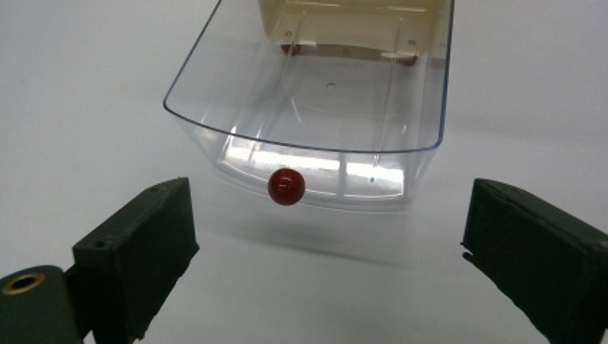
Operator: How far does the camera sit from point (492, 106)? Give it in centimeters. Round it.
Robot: I'd say 21 cm.
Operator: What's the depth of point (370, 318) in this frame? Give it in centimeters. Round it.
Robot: The depth is 14 cm.
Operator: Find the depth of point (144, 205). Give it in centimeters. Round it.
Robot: Roughly 7 cm.
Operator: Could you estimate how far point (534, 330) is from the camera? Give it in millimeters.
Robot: Somewhere near 133 mm.
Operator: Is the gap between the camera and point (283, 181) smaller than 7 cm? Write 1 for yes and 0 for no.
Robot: 0
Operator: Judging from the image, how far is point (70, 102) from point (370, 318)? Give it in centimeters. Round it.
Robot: Roughly 28 cm in a straight line.
